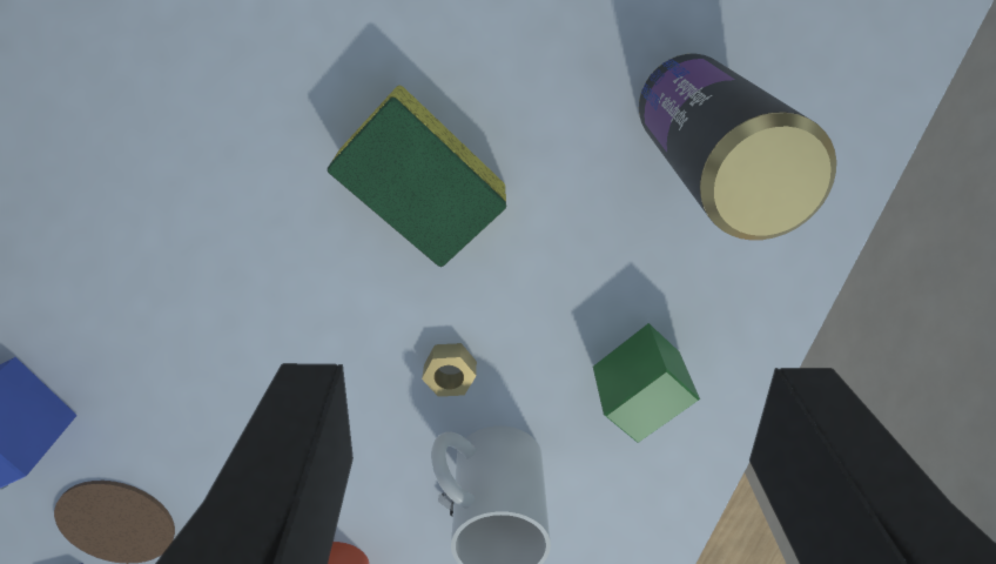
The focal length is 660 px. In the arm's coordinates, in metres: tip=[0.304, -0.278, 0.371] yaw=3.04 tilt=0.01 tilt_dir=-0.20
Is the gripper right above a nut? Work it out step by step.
Nut: at (446, 380)
Spot straight below the gripper: (511, 75)
Error right in the picture ~ -0.037 m
Error up in the picture ~ -0.207 m
Picture right, in the arm's axes = (cos(yaw), sin(yaw)) = (cos(3.04), sin(3.04)) = (-0.995, 0.101)
Picture up, in the arm's axes = (-sin(yaw), cos(yaw)) = (-0.101, -0.995)
Move = error right * picture right + error up * picture up = -0.037 * (-0.995, 0.101) + (-0.207) * (-0.101, -0.995) = (0.058, 0.202) m
Target = tip + move = (0.304, -0.278) + (0.058, 0.202) = (0.362, -0.076) m
Distance to move = sqrt(0.058**2 + 0.202**2) = 0.210 m
Lined up (within 0.02 m)? 0.210 >= 0.02, so no
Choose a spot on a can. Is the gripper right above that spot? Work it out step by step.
Can: at (737, 147)
Spot straight below the gripper: (511, 75)
Error right in the picture ~ 0.082 m
Error up in the picture ~ 0.002 m
Picture right, in the arm's axes = (cos(yaw), sin(yaw)) = (cos(3.04), sin(3.04)) = (-0.995, 0.101)
Picture up, in the arm's axes = (-sin(yaw), cos(yaw)) = (-0.101, -0.995)
Move = error right * picture right + error up * picture up = 0.082 * (-0.995, 0.101) + 0.002 * (-0.101, -0.995) = (-0.082, 0.006) m
Target = tip + move = (0.304, -0.278) + (-0.082, 0.006) = (0.222, -0.272) m
Distance to move = sqrt((-0.082)**2 + 0.006**2) = 0.082 m
Lined up (within 0.02 m)? 0.082 >= 0.02, so no
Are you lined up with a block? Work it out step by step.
Block: at (644, 383)
Spot straight below the gripper: (511, 75)
Error right in the picture ~ 0.088 m
Error up in the picture ~ -0.173 m
Picture right, in the arm's axes = (cos(yaw), sin(yaw)) = (cos(3.04), sin(3.04)) = (-0.995, 0.101)
Picture up, in the arm's axes = (-sin(yaw), cos(yaw)) = (-0.101, -0.995)
Move = error right * picture right + error up * picture up = 0.088 * (-0.995, 0.101) + (-0.173) * (-0.101, -0.995) = (-0.070, 0.181) m
Target = tip + move = (0.304, -0.278) + (-0.070, 0.181) = (0.234, -0.097) m
Distance to move = sqrt((-0.070)**2 + 0.181**2) = 0.194 m
Lined up (within 0.02 m)? 0.194 >= 0.02, so no
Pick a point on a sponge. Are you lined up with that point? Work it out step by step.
Sponge: at (419, 178)
Spot straight below the gripper: (511, 75)
Error right in the picture ~ -0.048 m
Error up in the picture ~ -0.049 m
Picture right, in the arm's axes = (cos(yaw), sin(yaw)) = (cos(3.04), sin(3.04)) = (-0.995, 0.101)
Picture up, in the arm's axes = (-sin(yaw), cos(yaw)) = (-0.101, -0.995)
Move = error right * picture right + error up * picture up = -0.048 * (-0.995, 0.101) + (-0.049) * (-0.101, -0.995) = (0.053, 0.044) m
Target = tip + move = (0.304, -0.278) + (0.053, 0.044) = (0.357, -0.234) m
Distance to move = sqrt(0.053**2 + 0.044**2) = 0.069 m
Lined up (within 0.02 m)? 0.069 >= 0.02, so no
